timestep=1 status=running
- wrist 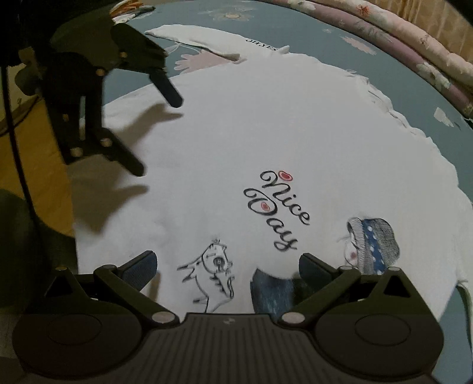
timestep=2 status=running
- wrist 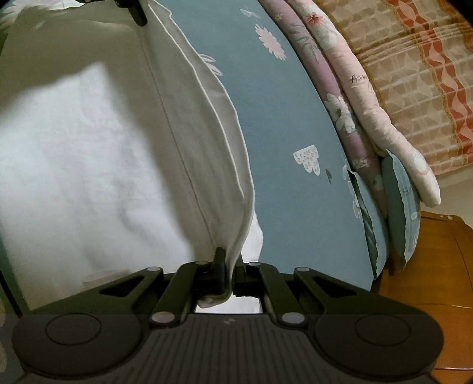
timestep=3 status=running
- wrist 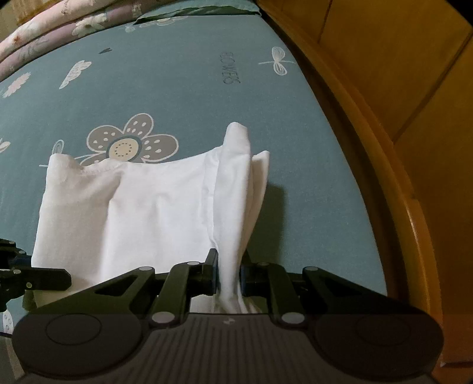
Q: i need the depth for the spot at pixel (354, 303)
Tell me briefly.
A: I'd say 6.2 cm.
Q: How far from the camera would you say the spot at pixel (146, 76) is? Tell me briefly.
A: Maybe 36.4 cm.
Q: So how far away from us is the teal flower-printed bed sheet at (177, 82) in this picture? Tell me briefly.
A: Roughly 35.5 cm from the viewpoint.
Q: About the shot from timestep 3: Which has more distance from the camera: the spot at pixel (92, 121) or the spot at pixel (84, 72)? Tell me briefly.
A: The spot at pixel (84, 72) is deeper.
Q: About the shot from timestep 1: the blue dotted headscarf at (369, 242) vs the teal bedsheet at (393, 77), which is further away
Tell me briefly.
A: The teal bedsheet is further away.
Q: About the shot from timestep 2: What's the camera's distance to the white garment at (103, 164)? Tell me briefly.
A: The depth is 14.9 cm.
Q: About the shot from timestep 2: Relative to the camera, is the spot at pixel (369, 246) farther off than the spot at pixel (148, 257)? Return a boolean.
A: true
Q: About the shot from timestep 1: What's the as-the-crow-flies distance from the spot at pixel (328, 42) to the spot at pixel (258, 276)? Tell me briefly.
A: That's roughly 69.7 cm.
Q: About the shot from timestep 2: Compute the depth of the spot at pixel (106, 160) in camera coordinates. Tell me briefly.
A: Maybe 15.1 cm.
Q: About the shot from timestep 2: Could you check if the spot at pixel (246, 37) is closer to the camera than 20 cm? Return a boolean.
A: false
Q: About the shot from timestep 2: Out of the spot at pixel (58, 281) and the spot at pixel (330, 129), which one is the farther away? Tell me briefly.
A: It's the spot at pixel (330, 129).
